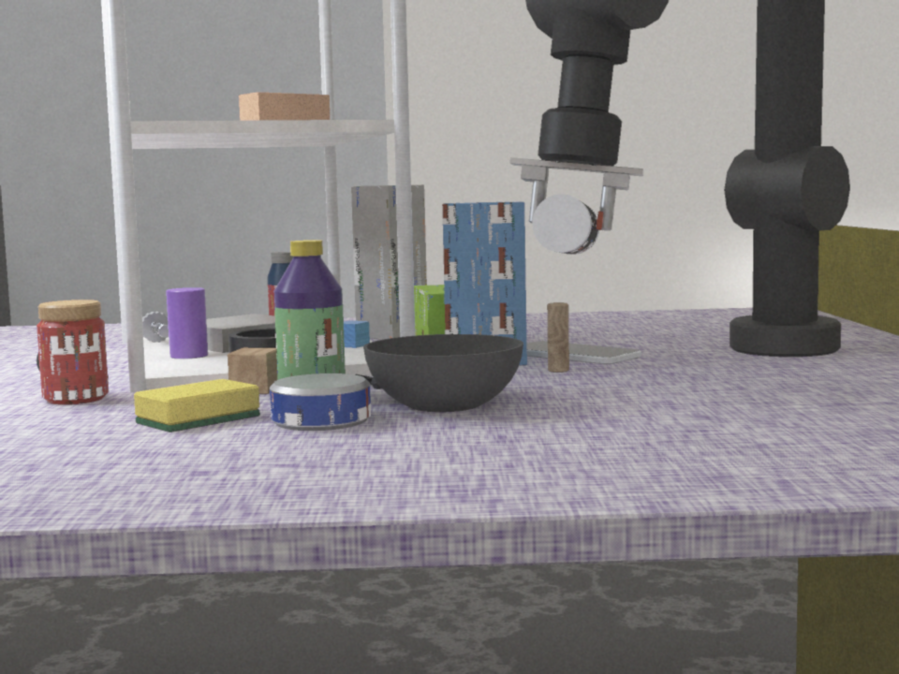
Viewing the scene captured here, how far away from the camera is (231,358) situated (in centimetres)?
111.2

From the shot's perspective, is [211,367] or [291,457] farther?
[211,367]

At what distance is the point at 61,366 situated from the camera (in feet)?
3.51

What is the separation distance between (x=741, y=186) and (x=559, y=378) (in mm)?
331

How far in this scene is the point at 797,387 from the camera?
108.4 centimetres

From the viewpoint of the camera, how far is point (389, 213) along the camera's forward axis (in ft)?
4.78

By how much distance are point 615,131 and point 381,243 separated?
0.48 meters

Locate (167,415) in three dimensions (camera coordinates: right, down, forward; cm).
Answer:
(-23.3, 6.5, 94.3)

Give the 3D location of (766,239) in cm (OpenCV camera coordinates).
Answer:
(35.6, -11.0, 128.4)

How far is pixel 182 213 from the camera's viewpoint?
17.980 ft

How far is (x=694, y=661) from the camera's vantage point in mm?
1919

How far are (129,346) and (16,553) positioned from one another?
475 millimetres

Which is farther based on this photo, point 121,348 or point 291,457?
point 121,348

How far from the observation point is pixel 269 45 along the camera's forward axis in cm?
590.5

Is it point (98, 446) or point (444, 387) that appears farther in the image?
point (444, 387)

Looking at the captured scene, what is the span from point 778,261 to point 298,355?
22.33 inches

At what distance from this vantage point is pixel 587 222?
1.01m
